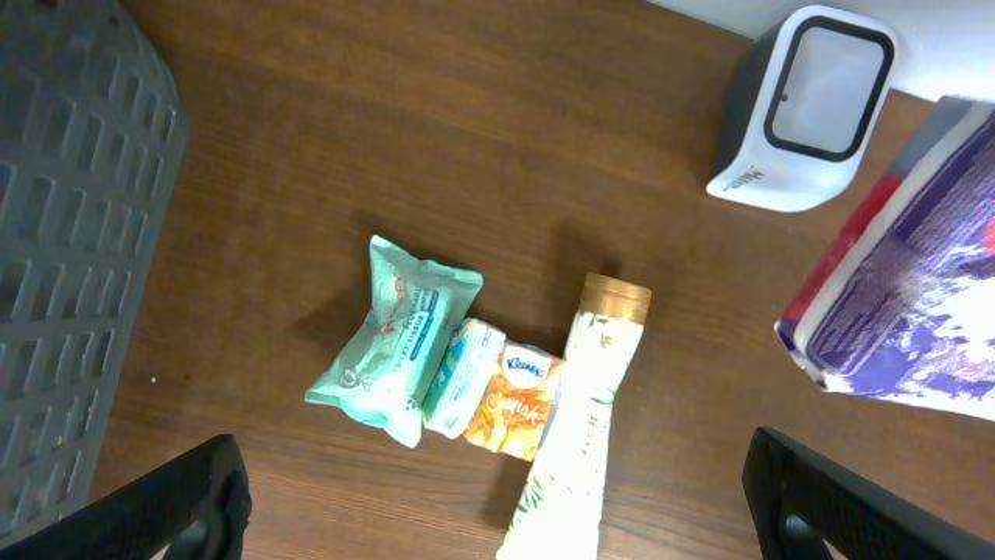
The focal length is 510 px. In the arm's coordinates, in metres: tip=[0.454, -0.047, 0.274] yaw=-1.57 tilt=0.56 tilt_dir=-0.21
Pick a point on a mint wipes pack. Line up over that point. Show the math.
Mint wipes pack: at (375, 383)
Spot straight below the gripper: (450, 366)
Gap right in the picture ≈ -0.047 m
Gap up in the picture ≈ -0.010 m
Picture right, in the arm's axes = (cos(yaw), sin(yaw)) = (cos(-1.57), sin(-1.57)) = (0.001, -1.000)
Picture up, in the arm's axes = (-sin(yaw), cos(yaw)) = (1.000, 0.001)
Move = gap right × picture right + gap up × picture up = -0.047 × (0.001, -1.000) + (-0.010) × (1.000, 0.001) = (-0.010, 0.047) m
Target = tip + move = (0.454, -0.047) + (-0.010, 0.047) = (0.444, 0.000) m
Distance to move = √((-0.010)² + 0.047²) = 0.048 m
Lined up before the move (within 0.02 m)? 0.048 ≥ 0.02, so no
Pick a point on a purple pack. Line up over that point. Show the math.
Purple pack: at (886, 325)
Spot straight below the gripper: (450, 366)
Gap right in the picture ≈ 0.169 m
Gap up in the picture ≈ 0.027 m
Picture right, in the arm's axes = (cos(yaw), sin(yaw)) = (cos(-1.57), sin(-1.57)) = (0.001, -1.000)
Picture up, in the arm's axes = (-sin(yaw), cos(yaw)) = (1.000, 0.001)
Move = gap right × picture right + gap up × picture up = 0.169 × (0.001, -1.000) + 0.027 × (1.000, 0.001) = (0.027, -0.169) m
Target = tip + move = (0.454, -0.047) + (0.027, -0.169) = (0.481, -0.216) m
Distance to move = √(0.027² + (-0.169)²) = 0.171 m
Lined up before the move (within 0.02 m)? 0.171 ≥ 0.02, so no
